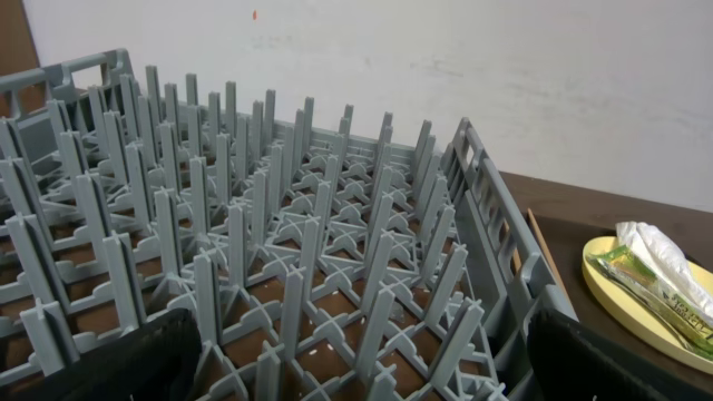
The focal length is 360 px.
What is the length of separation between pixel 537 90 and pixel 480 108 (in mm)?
87

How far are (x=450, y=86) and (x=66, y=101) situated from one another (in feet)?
1.636

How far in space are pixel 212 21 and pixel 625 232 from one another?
0.628 meters

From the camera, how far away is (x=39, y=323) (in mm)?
160

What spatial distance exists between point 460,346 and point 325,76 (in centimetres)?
45.3

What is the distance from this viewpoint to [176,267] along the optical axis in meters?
0.281

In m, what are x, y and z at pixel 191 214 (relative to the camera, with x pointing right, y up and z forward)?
(-0.163, -0.013, 0.351)

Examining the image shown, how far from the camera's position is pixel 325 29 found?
1.729ft

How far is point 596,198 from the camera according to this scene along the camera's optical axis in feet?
1.938

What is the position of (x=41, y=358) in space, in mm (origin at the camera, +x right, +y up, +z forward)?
(-151, -75, 170)

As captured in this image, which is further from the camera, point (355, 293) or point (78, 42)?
point (78, 42)

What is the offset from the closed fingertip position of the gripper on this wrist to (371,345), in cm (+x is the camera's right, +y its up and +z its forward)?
(0.9, -5.9, 13.6)

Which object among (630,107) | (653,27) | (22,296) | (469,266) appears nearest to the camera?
(22,296)

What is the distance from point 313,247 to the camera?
0.261 meters

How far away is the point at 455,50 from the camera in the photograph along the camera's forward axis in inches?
20.89

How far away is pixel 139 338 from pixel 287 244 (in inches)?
11.03

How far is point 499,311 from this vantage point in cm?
28.2

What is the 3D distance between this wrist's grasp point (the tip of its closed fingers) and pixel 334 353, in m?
0.187

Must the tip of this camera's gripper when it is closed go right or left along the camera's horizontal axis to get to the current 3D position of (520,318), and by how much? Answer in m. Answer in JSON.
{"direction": "right", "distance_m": 0.114}

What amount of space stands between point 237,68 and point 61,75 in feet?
0.738

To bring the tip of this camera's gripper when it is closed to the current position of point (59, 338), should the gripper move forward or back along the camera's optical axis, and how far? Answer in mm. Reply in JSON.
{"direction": "forward", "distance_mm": 76}

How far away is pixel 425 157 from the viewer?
0.470 metres

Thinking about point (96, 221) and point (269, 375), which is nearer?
point (269, 375)

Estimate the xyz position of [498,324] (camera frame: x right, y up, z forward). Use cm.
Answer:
(10.9, -9.7, 28.3)

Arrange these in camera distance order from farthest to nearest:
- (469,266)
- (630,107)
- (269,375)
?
(630,107)
(469,266)
(269,375)

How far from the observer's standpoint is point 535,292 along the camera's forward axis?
0.242m

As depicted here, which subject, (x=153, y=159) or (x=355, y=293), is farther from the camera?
(x=153, y=159)
